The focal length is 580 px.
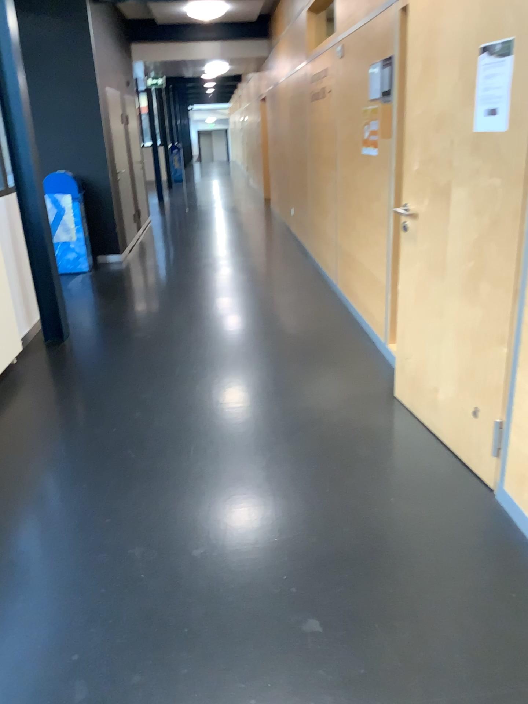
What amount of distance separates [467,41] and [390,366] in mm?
1799

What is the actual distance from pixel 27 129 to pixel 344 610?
3.71 m

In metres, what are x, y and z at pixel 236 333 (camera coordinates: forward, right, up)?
(4.39, -0.20, 0.09)

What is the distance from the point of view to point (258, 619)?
1826mm

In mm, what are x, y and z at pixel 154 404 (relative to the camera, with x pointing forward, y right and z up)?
(3303, -617, -340)

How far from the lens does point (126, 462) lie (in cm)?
274

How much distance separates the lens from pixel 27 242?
435 centimetres

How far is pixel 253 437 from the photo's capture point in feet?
9.55

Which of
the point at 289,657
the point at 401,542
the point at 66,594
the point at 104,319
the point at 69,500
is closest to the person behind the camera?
the point at 289,657

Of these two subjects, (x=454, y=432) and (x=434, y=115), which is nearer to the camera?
(x=434, y=115)

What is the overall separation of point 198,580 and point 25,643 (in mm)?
560

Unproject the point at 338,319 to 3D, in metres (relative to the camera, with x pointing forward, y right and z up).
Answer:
(4.73, 0.61, 0.21)

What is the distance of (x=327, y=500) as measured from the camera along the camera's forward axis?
2.39 m

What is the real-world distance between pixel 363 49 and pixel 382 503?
9.97 feet

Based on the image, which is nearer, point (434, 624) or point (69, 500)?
point (434, 624)

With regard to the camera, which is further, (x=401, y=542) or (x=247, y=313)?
(x=247, y=313)

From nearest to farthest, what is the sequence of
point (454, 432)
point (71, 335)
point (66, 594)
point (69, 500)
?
point (66, 594) < point (69, 500) < point (454, 432) < point (71, 335)

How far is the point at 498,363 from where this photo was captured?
2.28m

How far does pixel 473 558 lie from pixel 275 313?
304 centimetres

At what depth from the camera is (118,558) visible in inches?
83.3

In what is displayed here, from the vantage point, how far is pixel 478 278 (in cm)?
232

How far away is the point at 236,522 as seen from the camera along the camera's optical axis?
7.52ft

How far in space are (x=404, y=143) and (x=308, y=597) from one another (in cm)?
208
